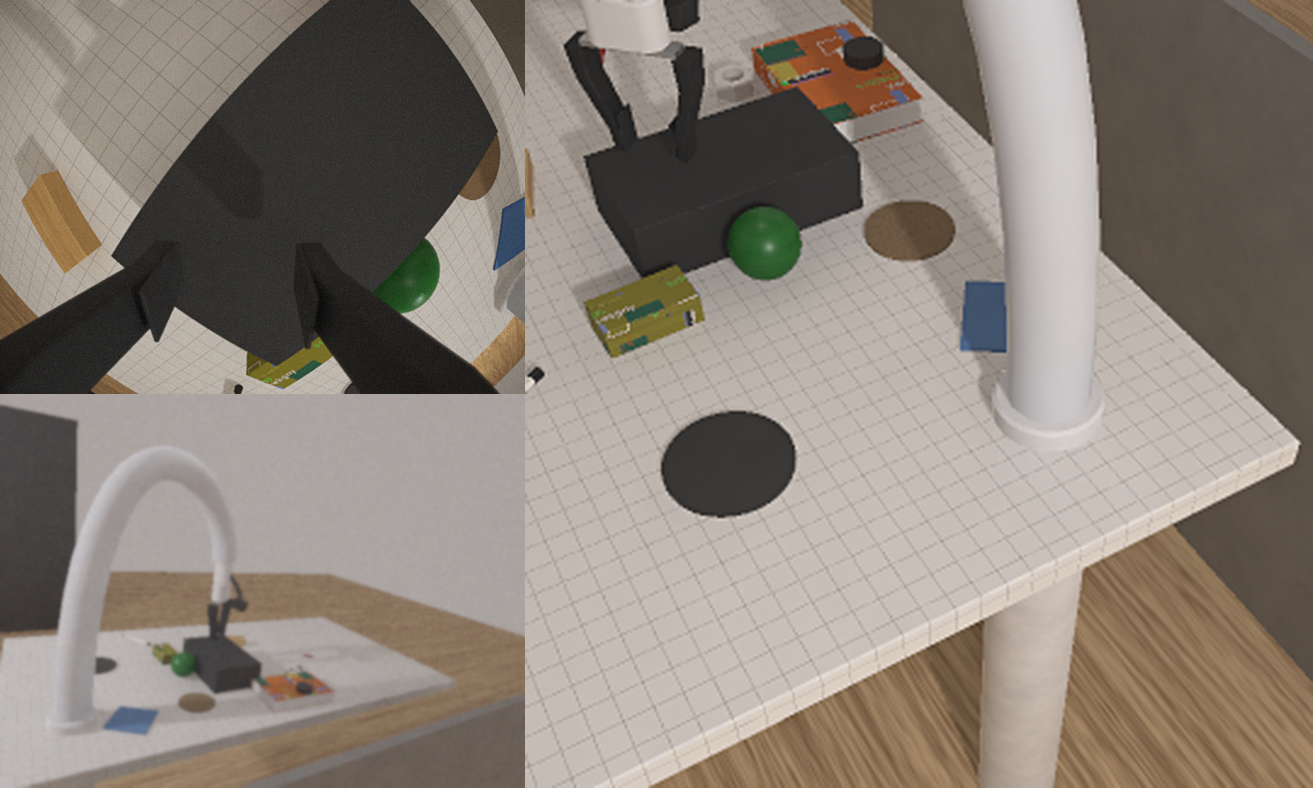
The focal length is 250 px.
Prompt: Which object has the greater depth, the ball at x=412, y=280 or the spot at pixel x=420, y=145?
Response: ball at x=412, y=280

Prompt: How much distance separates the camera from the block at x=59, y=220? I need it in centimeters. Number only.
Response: 15.4

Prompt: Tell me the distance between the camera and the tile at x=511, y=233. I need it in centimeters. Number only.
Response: 19.6

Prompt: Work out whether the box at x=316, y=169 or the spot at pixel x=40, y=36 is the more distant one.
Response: spot at pixel x=40, y=36

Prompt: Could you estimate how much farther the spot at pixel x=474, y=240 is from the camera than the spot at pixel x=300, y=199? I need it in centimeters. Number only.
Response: 8.5

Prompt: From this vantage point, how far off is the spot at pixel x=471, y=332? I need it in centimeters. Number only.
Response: 23.9

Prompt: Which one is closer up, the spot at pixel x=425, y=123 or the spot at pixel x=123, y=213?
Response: spot at pixel x=425, y=123

